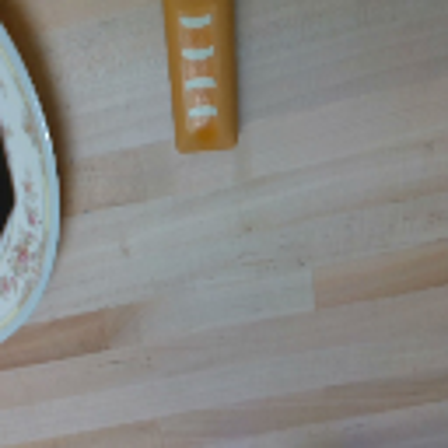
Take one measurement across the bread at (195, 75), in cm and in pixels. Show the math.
Actual size: about 4.5 cm
Edges: (172, 77), (235, 73)
Apparent size = sqrt((235 - 172)^2 + (77 - 73)^2) = 63 px
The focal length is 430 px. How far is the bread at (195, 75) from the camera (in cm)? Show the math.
Distance from the camera = focal length * actual size / apparent size = 430 * 4.5 / 63 = 30.7 cm
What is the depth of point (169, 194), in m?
0.360
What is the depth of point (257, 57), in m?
0.323
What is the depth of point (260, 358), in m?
0.420
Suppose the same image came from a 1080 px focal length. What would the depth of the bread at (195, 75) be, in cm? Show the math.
Distance from the camera = focal length * actual size / apparent size = 1080 * 4.5 / 63 = 77.1 cm
